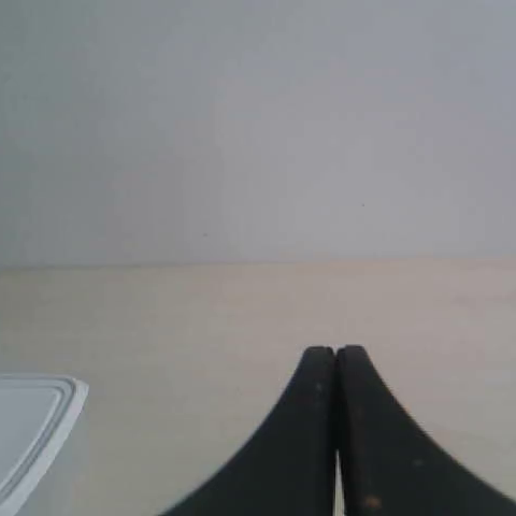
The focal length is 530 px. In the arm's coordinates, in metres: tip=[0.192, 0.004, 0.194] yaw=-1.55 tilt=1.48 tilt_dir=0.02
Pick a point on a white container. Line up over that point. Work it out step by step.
White container: at (24, 431)
Going straight down, the gripper lands: below the picture
Error right in the picture ≈ -0.221 m
Error up in the picture ≈ 0.205 m
Picture right, in the arm's axes = (cos(yaw), sin(yaw)) = (cos(-1.55), sin(-1.55)) = (0.021, -1.000)
Picture up, in the arm's axes = (-sin(yaw), cos(yaw)) = (1.000, 0.021)
Move = error right · picture right + error up · picture up = -0.221 · (0.021, -1.000) + 0.205 · (1.000, 0.021) = (0.200, 0.225) m
Goal = tip + move = (0.192, 0.004) + (0.200, 0.225) = (0.392, 0.229) m
Distance to move = √(0.200² + 0.225²) = 0.301 m
Lined up before the move (within 0.02 m)? 0.301 ≥ 0.02, so no
